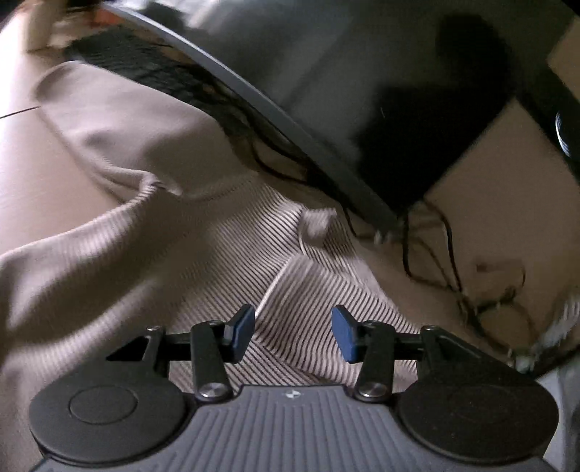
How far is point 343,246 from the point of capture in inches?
10.21

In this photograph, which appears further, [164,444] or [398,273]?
[398,273]

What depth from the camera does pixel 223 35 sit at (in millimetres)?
211

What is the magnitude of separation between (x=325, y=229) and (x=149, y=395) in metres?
0.215

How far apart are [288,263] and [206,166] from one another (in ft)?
0.364

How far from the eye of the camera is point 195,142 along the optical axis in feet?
0.701

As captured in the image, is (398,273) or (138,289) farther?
(398,273)

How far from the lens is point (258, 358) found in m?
0.162

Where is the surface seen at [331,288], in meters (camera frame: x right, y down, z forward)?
(0.033, 0.034, 0.225)

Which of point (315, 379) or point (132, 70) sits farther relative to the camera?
point (132, 70)

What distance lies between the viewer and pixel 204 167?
8.80 inches

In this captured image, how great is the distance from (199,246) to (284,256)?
2.85 inches

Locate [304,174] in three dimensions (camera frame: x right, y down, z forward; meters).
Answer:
(0.016, -0.093, 0.339)

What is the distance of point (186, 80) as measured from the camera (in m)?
0.252

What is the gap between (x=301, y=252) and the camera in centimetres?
23.5

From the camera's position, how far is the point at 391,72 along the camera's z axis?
151 mm

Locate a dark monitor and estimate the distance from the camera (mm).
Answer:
[362, 90], 167 mm

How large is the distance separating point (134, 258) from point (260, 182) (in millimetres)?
148
